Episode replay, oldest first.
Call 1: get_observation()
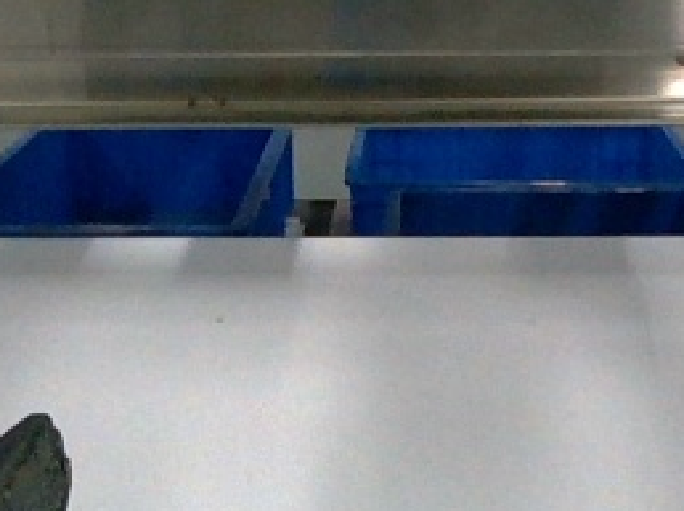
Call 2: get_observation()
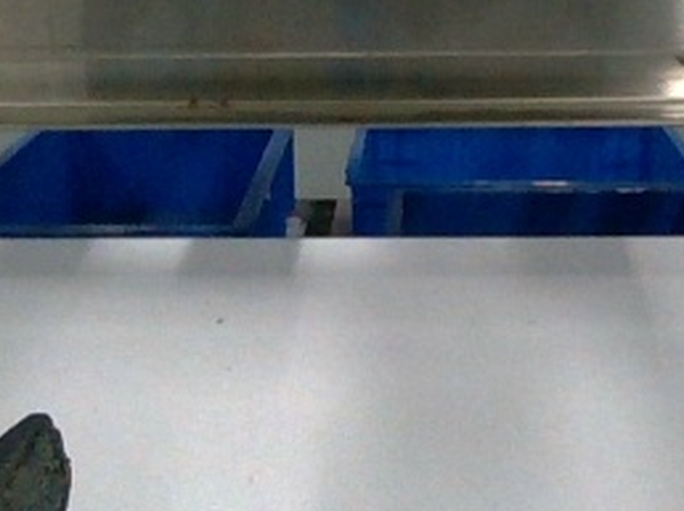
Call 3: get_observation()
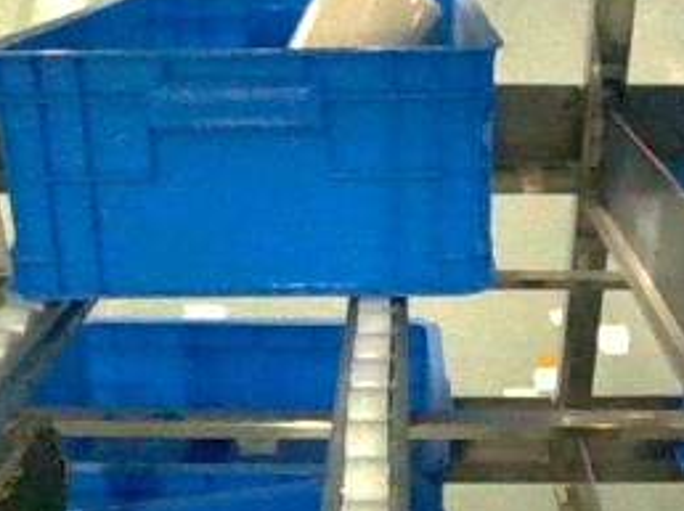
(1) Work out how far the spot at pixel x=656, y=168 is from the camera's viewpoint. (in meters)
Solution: 0.822
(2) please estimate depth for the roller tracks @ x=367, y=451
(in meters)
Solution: 0.546
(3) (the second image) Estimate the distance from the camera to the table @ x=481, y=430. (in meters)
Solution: 0.423
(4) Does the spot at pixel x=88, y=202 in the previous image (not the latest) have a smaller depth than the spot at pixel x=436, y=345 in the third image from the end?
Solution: No.
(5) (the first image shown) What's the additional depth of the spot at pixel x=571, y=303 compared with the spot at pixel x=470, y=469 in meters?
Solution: 0.090
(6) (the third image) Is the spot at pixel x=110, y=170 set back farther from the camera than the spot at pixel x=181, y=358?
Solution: No.
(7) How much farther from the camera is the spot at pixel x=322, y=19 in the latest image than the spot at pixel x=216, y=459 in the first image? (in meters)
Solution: 0.519
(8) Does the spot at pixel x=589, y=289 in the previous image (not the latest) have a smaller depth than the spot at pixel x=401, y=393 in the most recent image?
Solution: Yes.
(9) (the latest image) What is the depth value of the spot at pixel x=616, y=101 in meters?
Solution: 1.023
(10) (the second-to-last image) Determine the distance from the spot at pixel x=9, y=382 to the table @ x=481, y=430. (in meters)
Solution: 0.198
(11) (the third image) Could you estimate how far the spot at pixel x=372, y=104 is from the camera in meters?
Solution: 0.647
